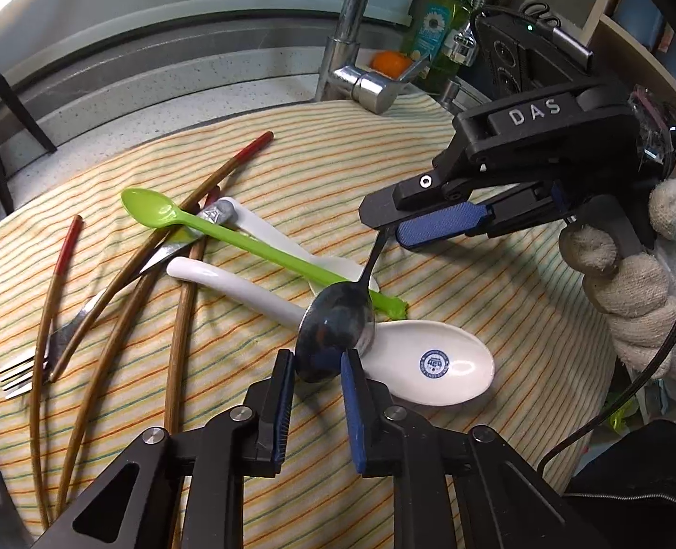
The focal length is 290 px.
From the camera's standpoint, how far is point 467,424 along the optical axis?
0.132 m

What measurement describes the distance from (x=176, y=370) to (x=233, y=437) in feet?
0.226

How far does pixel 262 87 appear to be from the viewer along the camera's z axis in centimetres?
33.7

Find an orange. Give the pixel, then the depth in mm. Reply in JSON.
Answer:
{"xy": [390, 61], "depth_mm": 395}

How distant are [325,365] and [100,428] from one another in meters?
0.118

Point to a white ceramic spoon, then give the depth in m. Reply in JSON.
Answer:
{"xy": [423, 361], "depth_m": 0.136}

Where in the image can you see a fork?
(64,338)

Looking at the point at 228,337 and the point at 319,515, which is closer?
the point at 319,515

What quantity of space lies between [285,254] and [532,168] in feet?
0.418

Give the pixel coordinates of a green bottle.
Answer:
(437,26)

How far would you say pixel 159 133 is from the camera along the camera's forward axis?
0.821ft

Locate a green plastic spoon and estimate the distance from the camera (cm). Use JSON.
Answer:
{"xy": [238, 243], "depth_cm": 14.5}

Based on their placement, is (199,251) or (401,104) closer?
(199,251)

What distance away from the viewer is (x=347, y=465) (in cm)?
11.4

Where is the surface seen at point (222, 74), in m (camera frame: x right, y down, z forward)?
(-0.153, -0.278, 0.309)

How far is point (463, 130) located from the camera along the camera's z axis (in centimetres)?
8.8

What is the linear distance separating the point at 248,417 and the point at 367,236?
133 mm

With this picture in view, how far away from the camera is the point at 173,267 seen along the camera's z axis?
131 millimetres

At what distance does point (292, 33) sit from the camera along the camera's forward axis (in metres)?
0.317

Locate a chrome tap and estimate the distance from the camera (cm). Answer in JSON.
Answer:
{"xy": [352, 54], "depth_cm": 25.0}

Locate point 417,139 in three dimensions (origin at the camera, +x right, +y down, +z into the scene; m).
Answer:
(0.082, -0.136, 0.265)

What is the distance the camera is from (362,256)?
0.566ft

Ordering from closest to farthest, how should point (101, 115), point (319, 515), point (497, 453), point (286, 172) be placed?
point (497, 453), point (319, 515), point (286, 172), point (101, 115)
